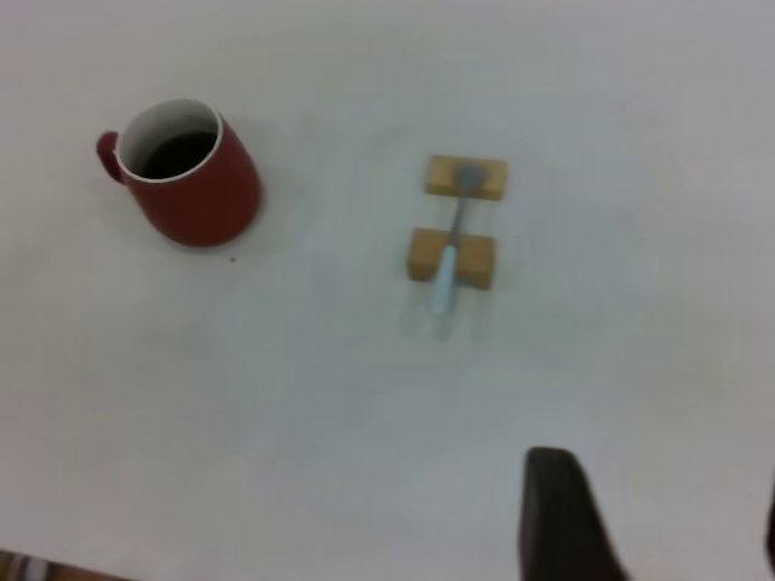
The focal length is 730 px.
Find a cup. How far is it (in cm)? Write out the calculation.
Location: (200, 205)
Edges: (138, 115), (240, 231)
Span in pixels = √((240 - 138)² + (231 - 115)²) = 154 px
Physical span ≈ 11.3 cm
Distance from the camera = focal length · physical span / span in pixels = 730 · 11.3 / 154 = 53.6 cm
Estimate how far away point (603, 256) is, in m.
0.540
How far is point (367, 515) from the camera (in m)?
0.470
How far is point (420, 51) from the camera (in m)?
0.663
